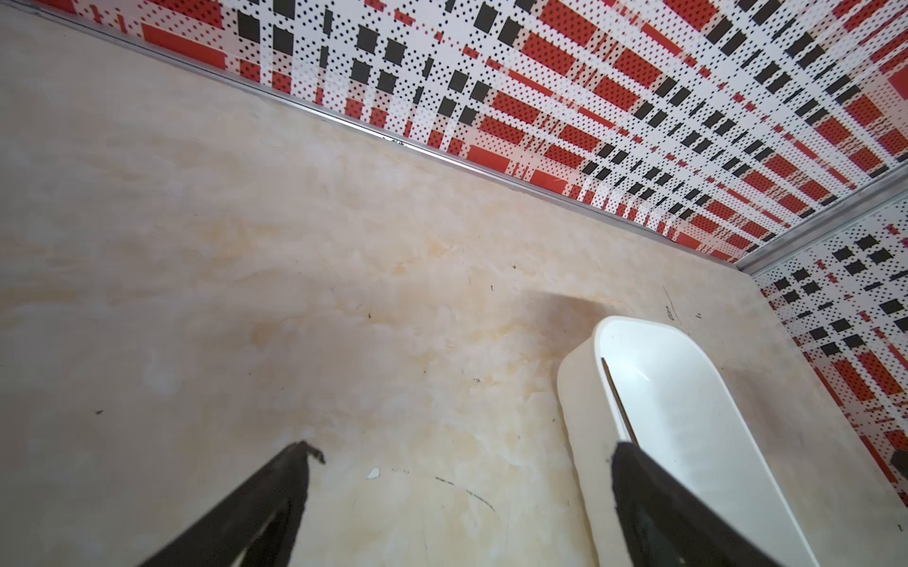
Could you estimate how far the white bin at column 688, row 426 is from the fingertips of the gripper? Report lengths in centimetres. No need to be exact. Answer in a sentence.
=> From the end effector fingertips to the white bin at column 688, row 426 it is 32 centimetres.
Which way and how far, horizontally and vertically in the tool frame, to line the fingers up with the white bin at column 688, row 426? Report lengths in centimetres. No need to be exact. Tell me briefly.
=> It's 23 centimetres to the right and 17 centimetres down.
